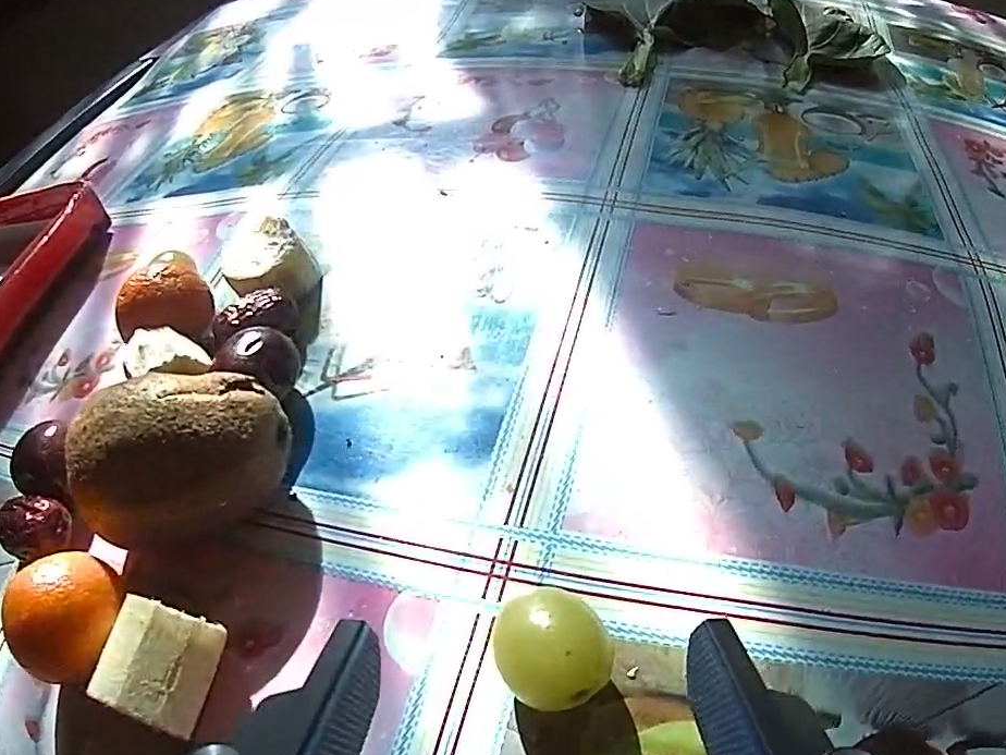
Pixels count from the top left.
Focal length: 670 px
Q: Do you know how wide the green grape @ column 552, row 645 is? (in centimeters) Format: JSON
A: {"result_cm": 2.3}
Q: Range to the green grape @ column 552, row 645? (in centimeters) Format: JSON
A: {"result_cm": 12.6}
